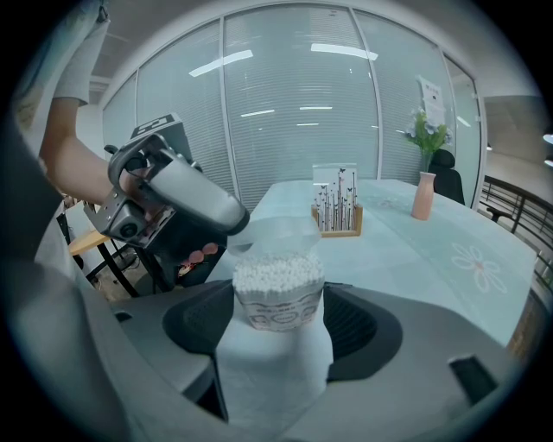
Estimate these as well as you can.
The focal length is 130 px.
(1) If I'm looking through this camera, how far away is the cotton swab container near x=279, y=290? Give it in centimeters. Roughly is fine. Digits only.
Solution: 8
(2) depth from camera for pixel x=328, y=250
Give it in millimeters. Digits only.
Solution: 219
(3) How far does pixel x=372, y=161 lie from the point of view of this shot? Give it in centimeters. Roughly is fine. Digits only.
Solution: 80
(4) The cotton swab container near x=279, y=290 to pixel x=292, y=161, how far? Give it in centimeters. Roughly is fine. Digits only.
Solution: 91
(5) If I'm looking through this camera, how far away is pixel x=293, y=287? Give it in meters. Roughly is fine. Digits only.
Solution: 0.08
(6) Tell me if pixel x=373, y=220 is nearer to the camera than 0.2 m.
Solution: Nope.
